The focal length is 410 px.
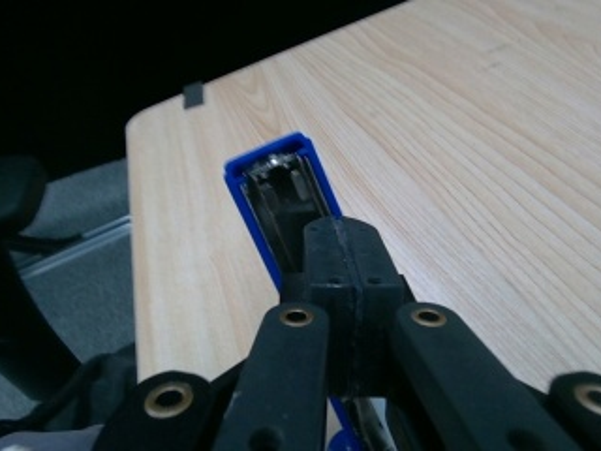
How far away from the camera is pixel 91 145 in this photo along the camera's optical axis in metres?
1.26

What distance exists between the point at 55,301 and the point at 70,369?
90.0cm

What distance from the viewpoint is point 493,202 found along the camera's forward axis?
0.22 meters

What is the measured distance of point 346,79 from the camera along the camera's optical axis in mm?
353

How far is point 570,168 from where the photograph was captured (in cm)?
22.6

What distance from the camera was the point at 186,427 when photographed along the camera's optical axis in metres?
0.05

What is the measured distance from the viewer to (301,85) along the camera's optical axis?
366mm

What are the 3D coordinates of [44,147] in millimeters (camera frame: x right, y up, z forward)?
(-768, 234, 1216)

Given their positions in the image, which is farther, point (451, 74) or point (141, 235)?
point (451, 74)

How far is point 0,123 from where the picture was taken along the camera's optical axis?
1.13m

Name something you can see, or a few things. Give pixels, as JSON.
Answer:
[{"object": "stapler", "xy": [280, 202]}]

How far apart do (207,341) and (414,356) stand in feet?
0.55

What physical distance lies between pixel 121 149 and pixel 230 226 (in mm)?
1178

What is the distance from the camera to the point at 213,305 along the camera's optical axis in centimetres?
22.6

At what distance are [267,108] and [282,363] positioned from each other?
1.048 ft

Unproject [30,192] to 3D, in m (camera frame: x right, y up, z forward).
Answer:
(-0.192, 0.023, 0.289)

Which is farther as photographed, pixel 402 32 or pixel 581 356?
pixel 402 32
